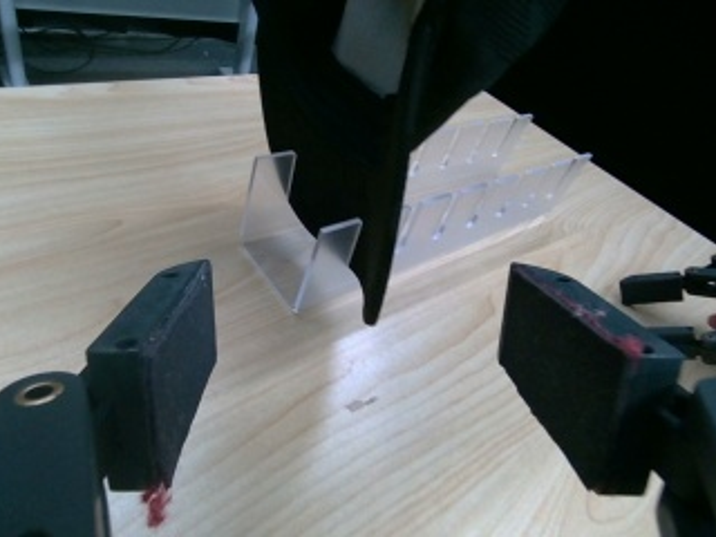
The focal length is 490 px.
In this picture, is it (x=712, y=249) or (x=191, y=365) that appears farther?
(x=712, y=249)

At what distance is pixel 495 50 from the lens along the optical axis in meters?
0.145

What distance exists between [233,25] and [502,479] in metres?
2.312

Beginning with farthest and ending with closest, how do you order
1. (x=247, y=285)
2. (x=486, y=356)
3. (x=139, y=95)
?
(x=139, y=95), (x=486, y=356), (x=247, y=285)

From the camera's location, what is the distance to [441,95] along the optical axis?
0.523 feet

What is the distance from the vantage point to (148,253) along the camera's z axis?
0.282m

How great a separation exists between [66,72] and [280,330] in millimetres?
1819

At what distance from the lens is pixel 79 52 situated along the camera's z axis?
68.56 inches

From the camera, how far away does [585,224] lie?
482 millimetres

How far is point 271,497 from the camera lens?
0.688 feet

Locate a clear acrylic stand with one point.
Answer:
[298, 253]

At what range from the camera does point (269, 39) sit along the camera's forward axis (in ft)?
0.886

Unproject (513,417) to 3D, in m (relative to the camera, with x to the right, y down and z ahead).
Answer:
(0.088, 0.085, 0.286)

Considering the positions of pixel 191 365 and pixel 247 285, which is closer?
pixel 191 365

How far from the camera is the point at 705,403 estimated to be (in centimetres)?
6.5

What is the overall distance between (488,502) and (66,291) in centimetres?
24.2

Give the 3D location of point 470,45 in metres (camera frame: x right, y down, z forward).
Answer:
(0.033, -0.066, 0.147)

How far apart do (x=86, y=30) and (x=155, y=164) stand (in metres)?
1.946
